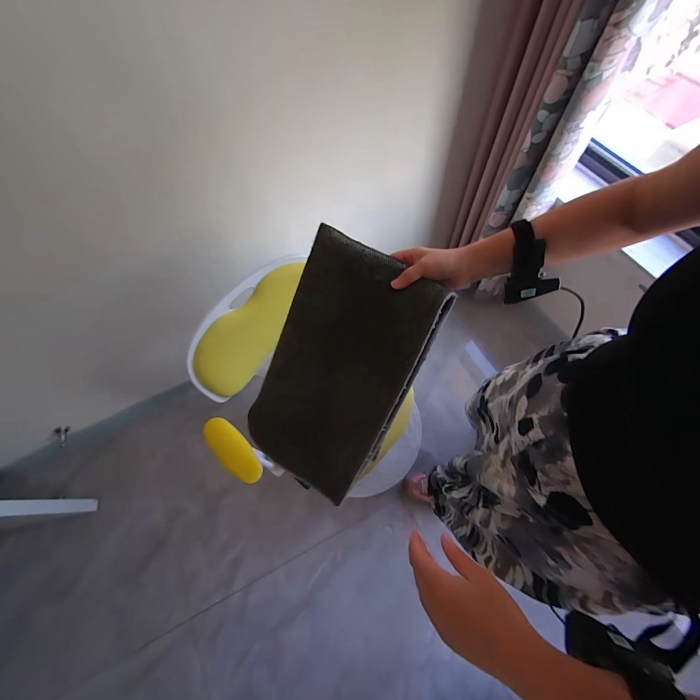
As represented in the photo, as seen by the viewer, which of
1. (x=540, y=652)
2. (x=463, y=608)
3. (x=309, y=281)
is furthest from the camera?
(x=309, y=281)

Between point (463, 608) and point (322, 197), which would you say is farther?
point (322, 197)

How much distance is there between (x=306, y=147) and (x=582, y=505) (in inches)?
36.98

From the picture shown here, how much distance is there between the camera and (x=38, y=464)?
0.992 metres

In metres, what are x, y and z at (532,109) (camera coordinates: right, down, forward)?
(0.471, -0.619, 0.807)

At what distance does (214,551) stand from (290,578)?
0.256 meters

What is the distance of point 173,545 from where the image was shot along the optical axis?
1011mm

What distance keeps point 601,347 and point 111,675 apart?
1386 millimetres

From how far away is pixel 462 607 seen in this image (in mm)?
277

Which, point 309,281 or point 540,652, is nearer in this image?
point 540,652

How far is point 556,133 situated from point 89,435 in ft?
5.284

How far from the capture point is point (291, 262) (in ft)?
2.258

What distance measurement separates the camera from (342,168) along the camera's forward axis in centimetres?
94.3

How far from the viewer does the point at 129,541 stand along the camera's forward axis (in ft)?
3.296

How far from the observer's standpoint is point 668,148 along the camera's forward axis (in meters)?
1.044

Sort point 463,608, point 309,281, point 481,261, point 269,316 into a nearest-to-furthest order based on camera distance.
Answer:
point 463,608 < point 481,261 < point 309,281 < point 269,316

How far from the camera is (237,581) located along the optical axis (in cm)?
97.5

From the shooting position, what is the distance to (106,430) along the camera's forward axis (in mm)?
1106

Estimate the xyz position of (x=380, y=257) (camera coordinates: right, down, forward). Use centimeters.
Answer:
(4.4, -13.5, 45.8)

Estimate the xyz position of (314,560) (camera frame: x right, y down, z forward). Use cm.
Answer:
(-11.4, 66.6, 99.2)

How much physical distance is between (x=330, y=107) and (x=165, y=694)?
1.577 metres

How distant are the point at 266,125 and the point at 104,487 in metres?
1.218
